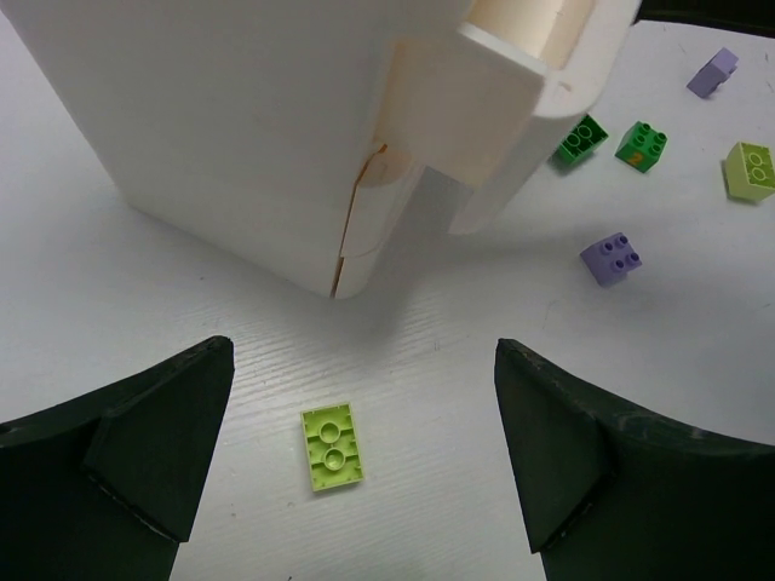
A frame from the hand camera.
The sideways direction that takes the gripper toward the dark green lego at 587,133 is right.
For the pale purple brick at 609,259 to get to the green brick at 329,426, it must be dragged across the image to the left.
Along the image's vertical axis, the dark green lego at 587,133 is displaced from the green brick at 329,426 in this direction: up.
